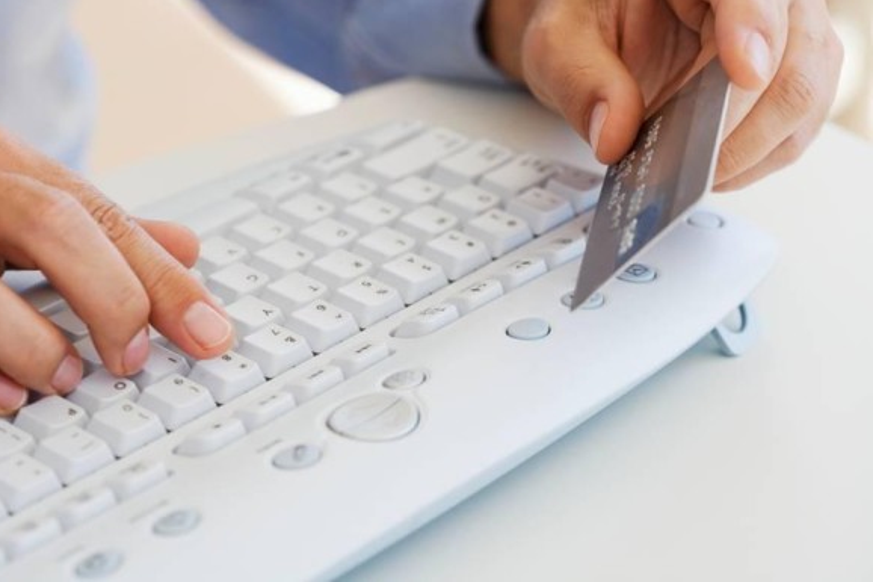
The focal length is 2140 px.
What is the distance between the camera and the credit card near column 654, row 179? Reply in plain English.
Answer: Somewhere near 59.6 cm.
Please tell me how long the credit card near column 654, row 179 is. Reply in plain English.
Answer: I'd say 7.8 cm.
